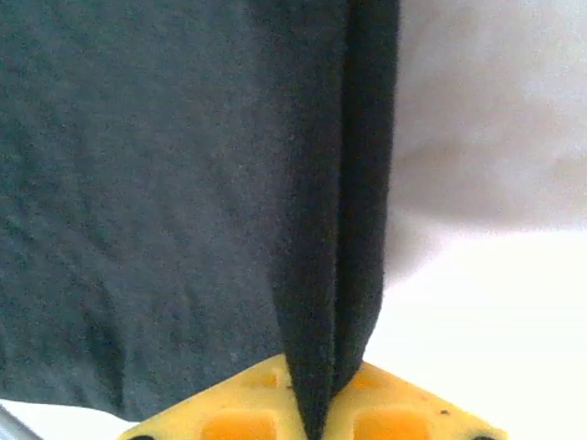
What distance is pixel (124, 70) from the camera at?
0.155 metres
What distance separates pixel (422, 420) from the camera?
0.069 metres
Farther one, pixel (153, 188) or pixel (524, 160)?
pixel (153, 188)
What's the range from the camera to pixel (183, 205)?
0.164 metres
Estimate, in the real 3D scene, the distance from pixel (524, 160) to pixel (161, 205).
0.116 metres
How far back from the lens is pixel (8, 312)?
0.231 metres
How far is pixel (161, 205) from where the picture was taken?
0.169 metres
